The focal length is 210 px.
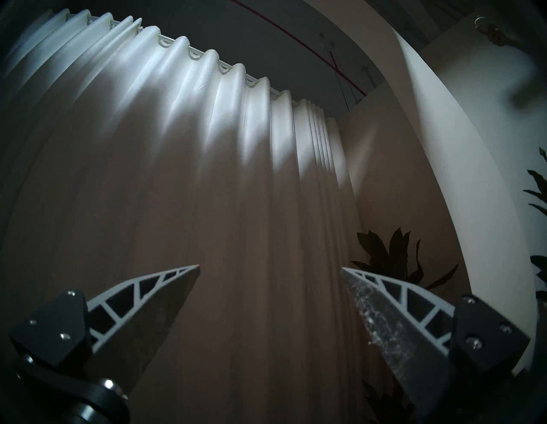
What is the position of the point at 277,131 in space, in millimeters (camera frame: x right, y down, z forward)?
(50, -575, 1479)

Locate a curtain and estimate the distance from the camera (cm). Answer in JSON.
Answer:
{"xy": [237, 207], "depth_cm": 101.5}

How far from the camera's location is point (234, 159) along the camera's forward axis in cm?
114.1

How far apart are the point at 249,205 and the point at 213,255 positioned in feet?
1.042

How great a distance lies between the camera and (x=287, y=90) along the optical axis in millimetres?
1755

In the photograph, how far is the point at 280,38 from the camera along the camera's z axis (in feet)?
9.721

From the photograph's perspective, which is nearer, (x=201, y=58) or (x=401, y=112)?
(x=201, y=58)

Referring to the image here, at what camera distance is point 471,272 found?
20.94 inches

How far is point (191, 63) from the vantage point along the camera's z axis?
1354 mm

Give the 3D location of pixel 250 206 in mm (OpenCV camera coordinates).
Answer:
(-101, -26, 1057)

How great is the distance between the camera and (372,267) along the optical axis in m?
1.089

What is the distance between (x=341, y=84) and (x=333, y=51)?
0.598m

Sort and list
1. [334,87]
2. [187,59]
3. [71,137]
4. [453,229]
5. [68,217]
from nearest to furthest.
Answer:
[68,217] → [71,137] → [453,229] → [187,59] → [334,87]

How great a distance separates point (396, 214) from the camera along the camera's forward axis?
53.28 inches

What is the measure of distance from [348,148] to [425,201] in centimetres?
88.5

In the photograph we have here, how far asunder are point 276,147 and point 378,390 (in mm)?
1508

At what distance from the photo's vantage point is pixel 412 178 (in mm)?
1337

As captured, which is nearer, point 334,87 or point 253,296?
point 253,296
